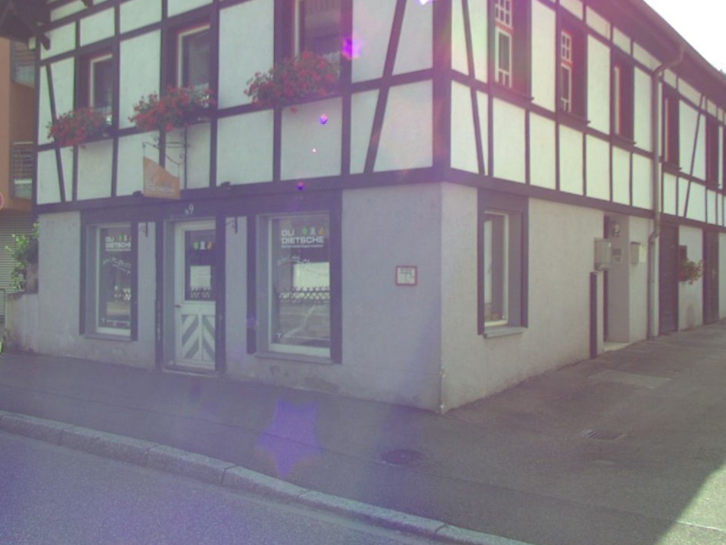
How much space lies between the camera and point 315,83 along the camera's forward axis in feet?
26.6

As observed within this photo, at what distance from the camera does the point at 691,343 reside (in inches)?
536

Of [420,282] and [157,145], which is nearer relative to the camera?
[420,282]

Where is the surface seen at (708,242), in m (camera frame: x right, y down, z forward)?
(7.26, -0.64, 17.31)

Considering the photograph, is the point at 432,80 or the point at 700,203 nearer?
the point at 432,80

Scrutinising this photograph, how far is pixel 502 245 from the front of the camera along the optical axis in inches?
381

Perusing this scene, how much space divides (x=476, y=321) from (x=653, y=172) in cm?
700

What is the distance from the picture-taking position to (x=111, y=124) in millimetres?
11107

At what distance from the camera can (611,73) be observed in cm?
1197

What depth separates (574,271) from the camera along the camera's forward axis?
10.9 m

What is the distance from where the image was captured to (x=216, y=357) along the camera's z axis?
10.0 meters

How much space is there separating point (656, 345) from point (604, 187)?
116 inches

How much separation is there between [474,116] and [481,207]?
95cm

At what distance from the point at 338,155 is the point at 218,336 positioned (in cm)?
281

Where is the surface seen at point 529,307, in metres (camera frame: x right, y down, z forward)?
(1.98, 0.40, 9.61)

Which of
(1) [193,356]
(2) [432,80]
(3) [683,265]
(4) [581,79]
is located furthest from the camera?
(3) [683,265]

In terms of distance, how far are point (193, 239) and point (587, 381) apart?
18.3 ft

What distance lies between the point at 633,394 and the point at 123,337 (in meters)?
6.85

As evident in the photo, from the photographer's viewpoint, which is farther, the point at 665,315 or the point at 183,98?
the point at 665,315

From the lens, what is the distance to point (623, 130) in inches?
507

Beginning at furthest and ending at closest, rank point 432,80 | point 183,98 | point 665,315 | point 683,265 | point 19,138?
point 19,138
point 683,265
point 665,315
point 183,98
point 432,80

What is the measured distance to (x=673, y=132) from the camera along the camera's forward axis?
15220 mm

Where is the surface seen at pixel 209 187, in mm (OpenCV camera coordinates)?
(-1993, -1067, 9692)
